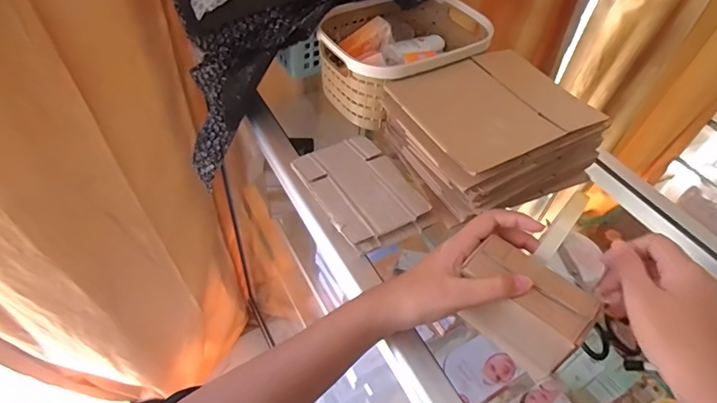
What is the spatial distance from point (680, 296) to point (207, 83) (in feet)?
1.956

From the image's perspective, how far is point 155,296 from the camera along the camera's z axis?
1.010 metres

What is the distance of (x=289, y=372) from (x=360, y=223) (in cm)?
15.9

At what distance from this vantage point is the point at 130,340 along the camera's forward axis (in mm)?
1025

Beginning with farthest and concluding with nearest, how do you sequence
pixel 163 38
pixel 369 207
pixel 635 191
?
pixel 163 38
pixel 635 191
pixel 369 207

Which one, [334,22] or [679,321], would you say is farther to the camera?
[334,22]

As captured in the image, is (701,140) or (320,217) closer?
(320,217)

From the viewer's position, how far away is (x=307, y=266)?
0.706m

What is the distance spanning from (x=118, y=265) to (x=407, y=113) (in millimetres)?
706

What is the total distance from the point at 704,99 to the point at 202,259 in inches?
60.37

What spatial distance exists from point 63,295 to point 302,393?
610 millimetres

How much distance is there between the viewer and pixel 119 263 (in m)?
0.902

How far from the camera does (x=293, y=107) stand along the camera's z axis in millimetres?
956

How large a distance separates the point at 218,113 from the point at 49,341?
66.2 centimetres

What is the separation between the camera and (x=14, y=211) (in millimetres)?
676

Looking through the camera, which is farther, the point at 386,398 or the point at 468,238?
the point at 386,398

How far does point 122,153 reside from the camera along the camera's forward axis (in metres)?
0.794

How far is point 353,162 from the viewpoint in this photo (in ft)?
1.717

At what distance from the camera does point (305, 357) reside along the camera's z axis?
0.378 metres

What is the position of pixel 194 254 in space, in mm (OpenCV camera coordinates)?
(-386, 125, 1072)

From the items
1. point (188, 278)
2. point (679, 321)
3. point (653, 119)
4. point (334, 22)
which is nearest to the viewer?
point (679, 321)

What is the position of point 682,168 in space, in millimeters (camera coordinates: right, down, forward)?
(1344, -139, 1844)

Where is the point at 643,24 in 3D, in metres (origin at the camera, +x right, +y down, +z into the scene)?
(0.649, -0.404, 1.012)
